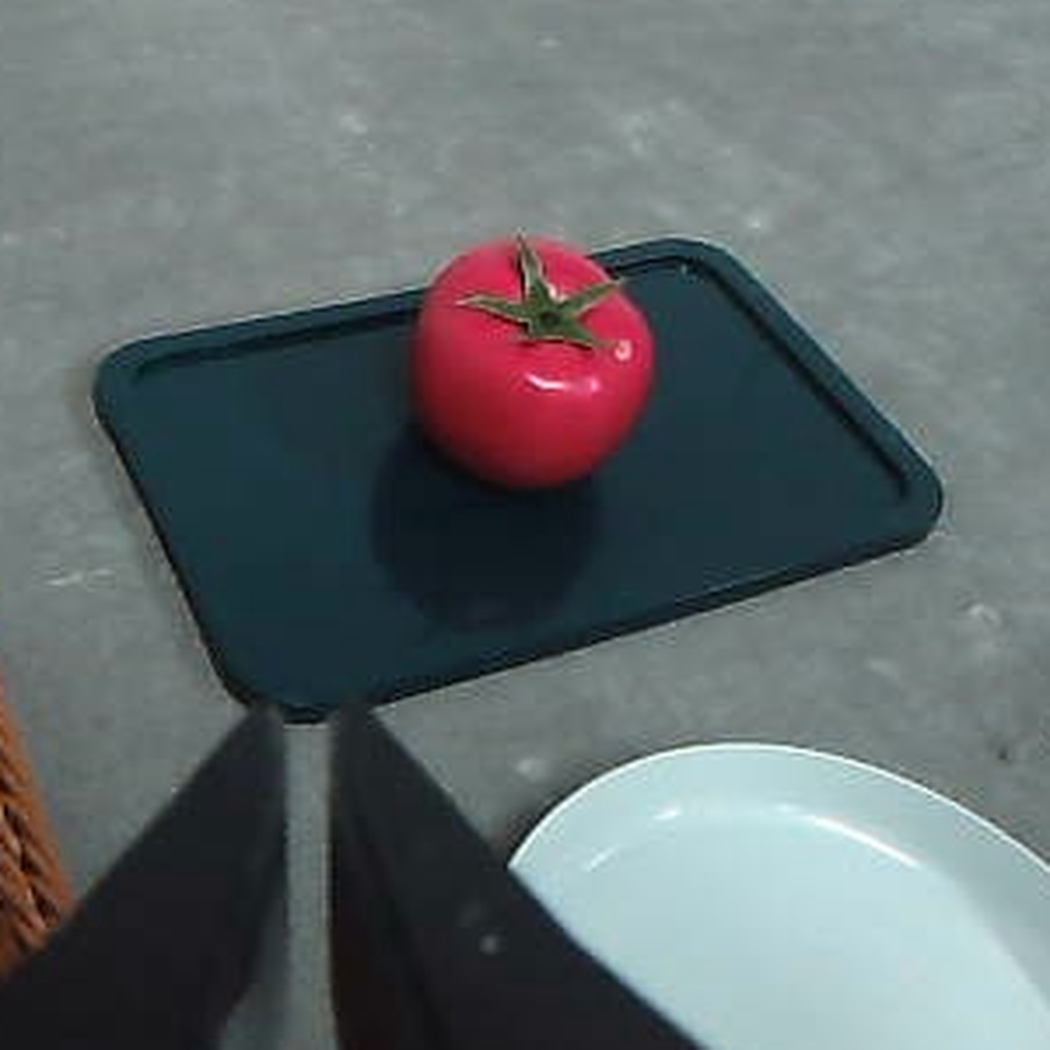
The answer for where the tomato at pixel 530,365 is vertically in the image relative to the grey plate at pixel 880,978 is up.
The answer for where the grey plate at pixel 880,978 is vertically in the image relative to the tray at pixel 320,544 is down.
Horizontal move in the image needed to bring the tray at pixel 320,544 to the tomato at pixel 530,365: right.
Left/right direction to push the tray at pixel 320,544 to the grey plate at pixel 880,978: right.
